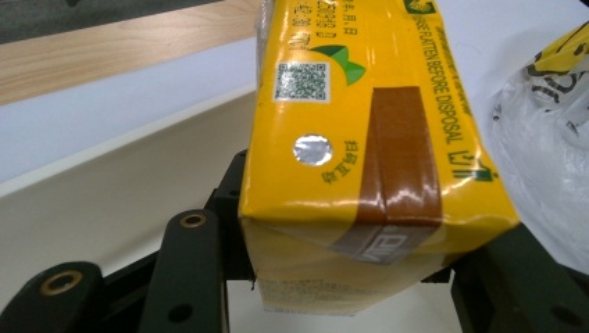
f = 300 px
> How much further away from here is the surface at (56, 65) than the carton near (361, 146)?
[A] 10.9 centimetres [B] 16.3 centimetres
[B]
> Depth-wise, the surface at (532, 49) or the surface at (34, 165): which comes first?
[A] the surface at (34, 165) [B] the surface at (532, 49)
[A]
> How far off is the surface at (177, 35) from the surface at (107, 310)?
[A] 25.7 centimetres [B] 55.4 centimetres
[A]
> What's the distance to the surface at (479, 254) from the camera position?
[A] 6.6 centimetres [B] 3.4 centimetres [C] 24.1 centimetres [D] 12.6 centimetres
[A]
